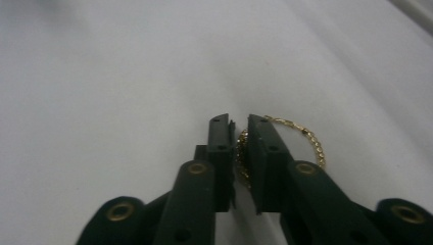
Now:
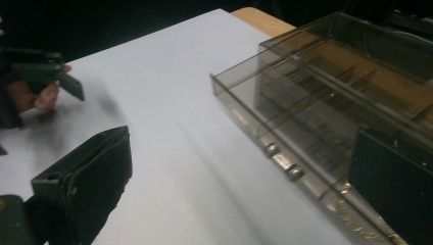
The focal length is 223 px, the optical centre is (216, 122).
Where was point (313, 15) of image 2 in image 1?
out of view
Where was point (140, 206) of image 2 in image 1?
[196, 77]
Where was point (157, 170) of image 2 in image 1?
[225, 27]
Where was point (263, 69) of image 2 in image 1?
out of view
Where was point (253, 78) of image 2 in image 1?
out of view
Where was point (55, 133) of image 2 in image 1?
out of view
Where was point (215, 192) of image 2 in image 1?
[335, 75]
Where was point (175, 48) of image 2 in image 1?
out of view
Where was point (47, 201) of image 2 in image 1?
on the gripper
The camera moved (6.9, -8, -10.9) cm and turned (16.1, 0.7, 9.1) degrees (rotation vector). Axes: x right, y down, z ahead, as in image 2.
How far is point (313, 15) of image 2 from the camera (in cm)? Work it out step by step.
In image 1: out of view, so can't triangulate
Depth by eye ≈ 121.4 cm
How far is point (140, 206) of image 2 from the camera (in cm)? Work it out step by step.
In image 1: (196, 77)
Lens distortion: small
Without the rotation = (196, 77) rotated by (-16.1, -0.7, -9.1) degrees = (192, 144)
Shift in y = 144 − 206 = -62 px
Pixels from centre = 144 − 122 = 22 px
Depth = (focal length × move down − pixels from centre × move ahead) ÷ shift = (223 × (-8) − 22 × (-10.9)) ÷ (-62) = (-1784 − (-239.8)) ÷ (-62) = -1544.2 ÷ (-62) = 24.9 cm
